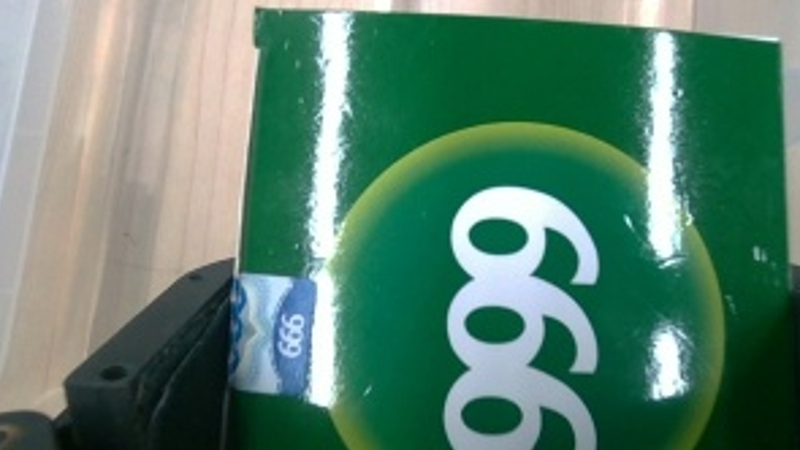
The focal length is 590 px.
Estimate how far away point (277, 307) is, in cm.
7.8
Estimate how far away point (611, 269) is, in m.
0.08
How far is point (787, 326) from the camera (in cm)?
7.9
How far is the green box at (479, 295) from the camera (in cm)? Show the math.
True size ≈ 7.4 cm
Endpoints: (237, 295), (787, 295)
Size in pixels = 787 − 237 = 550 px
Distance = focal length × true size / size in pixels = 590 × 7.4 / 550 = 7.9 cm
